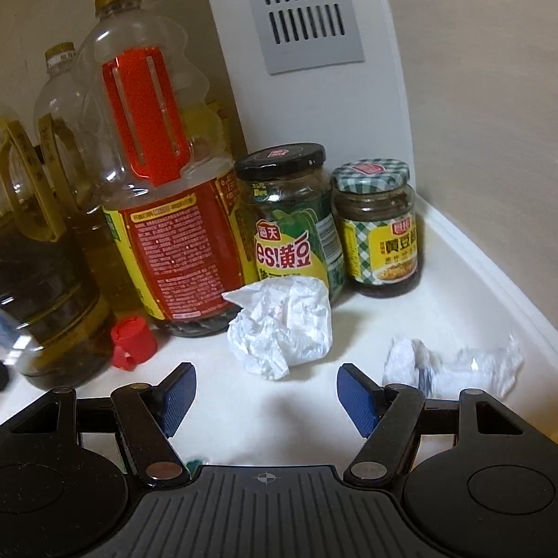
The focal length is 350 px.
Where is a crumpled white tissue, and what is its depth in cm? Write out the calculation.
Pixel: (283, 325)
Opposite edges: (227, 334), (331, 321)
Span in pixels = √((331 − 227)² + (334 − 321)²) = 105 px
Physical span ≈ 6.9 cm
Distance from the camera = focal length × physical span ÷ span in pixels = 350 × 6.9 ÷ 105 = 23.0 cm
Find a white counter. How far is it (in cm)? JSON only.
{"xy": [430, 318], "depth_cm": 23.6}
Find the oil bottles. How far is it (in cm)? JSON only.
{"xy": [76, 329], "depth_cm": 25.1}
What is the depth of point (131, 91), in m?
0.184
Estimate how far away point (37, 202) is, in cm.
21.7
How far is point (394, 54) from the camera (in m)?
0.228
